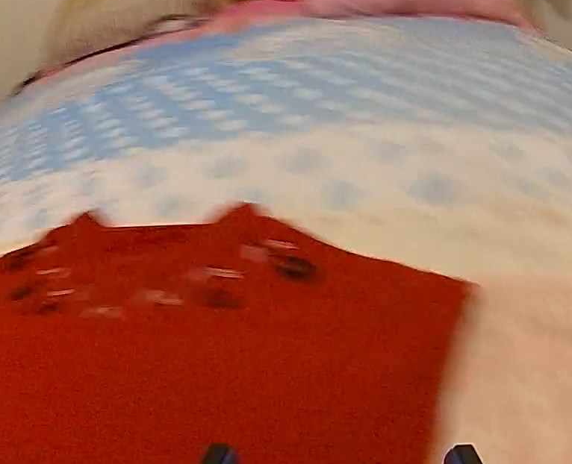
Q1. How far apart are pixel (254, 110) and the sweater at pixel (154, 389) in real space, point to point? Measure in cm. Digits only.
A1. 40.7

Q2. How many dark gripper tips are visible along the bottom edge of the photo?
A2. Two

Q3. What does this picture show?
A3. A blurry view of a red garment with a decorated neckline area laid out on a bed with blue, white and pale peach patterned bedding, with pink fabric at the far end.

Q4. Quick one: the sweater at pixel (154, 389) nearer the lens than pixel (394, 63)?
A4. Yes.

Q5. Estimate the camera's range to pixel (123, 287). Measure in cm. Digits only.
A5. 28.8

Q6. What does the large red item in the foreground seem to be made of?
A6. It seems to be made of fabric.

